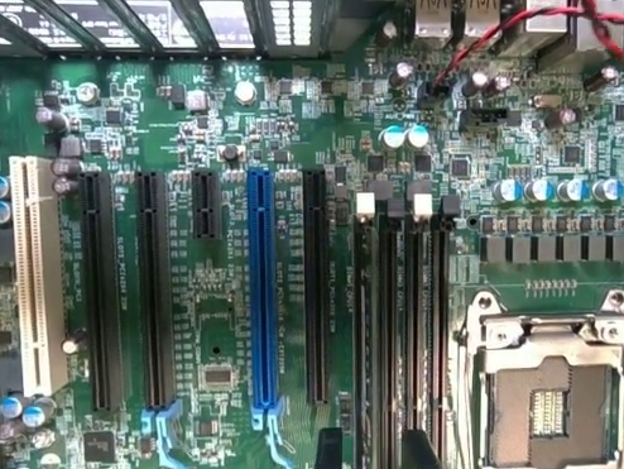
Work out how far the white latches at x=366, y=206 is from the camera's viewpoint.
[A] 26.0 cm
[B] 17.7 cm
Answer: [B] 17.7 cm
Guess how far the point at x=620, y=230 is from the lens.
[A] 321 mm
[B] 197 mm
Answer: [B] 197 mm
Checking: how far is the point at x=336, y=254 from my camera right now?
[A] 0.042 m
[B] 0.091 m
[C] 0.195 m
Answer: [C] 0.195 m
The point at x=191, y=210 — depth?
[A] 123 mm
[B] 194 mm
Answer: [B] 194 mm
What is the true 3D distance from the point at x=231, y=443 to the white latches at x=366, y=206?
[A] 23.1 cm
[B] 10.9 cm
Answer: [B] 10.9 cm
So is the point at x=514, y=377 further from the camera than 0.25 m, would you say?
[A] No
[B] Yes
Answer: [A] No
